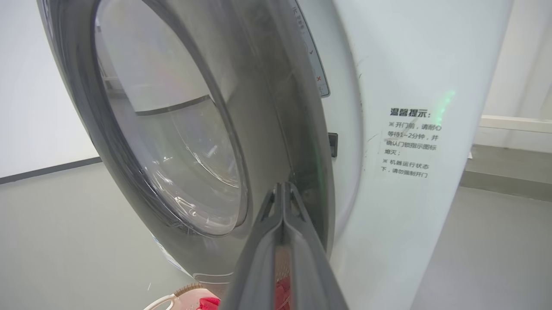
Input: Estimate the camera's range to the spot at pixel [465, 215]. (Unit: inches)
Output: 26.9 in.
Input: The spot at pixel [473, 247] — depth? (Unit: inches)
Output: 23.0 in.
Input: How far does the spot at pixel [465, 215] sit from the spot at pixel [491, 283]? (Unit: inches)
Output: 10.0 in.
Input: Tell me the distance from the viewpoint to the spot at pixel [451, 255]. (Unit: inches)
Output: 22.7 in.
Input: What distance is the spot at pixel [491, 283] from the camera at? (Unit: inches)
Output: 19.4 in.
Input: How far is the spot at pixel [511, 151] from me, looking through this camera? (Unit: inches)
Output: 31.9 in.
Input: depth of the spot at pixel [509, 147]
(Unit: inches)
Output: 32.7 in.
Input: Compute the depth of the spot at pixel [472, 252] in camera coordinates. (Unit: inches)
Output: 22.4 in.
